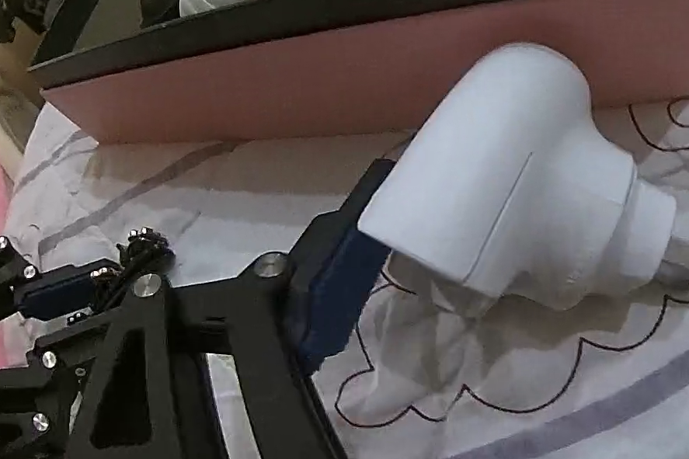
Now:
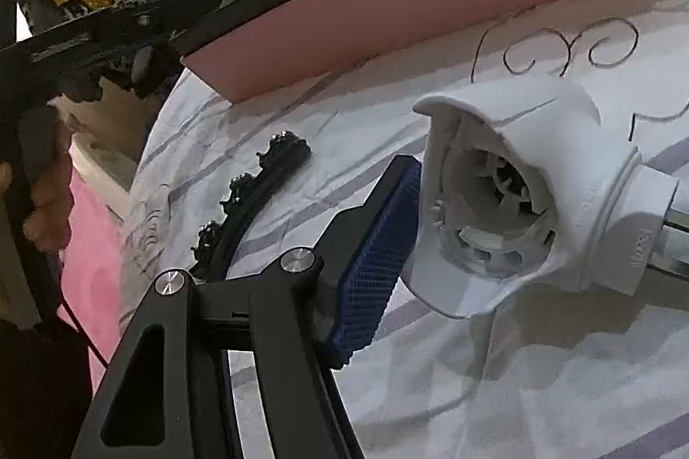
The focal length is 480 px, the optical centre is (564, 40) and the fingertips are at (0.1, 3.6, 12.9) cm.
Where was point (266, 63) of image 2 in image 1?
[129, 118]
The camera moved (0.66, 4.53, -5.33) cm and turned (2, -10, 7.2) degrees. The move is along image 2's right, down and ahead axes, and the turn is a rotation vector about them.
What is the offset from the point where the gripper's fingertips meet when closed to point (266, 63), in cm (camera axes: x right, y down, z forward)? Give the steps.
In image 1: (129, 118)
Lens distortion: too large to triangulate
Estimated depth ~ 21.1 cm
Right of the camera ~ -15.2 cm
Down from the camera ~ 1.2 cm
Offset = (right, down, depth) - fingertips = (-15.2, 1.2, 21.1) - (0.1, 3.6, 12.9) = (-15.3, -2.4, 8.2) cm
Would closing now pinch that exact spot? no
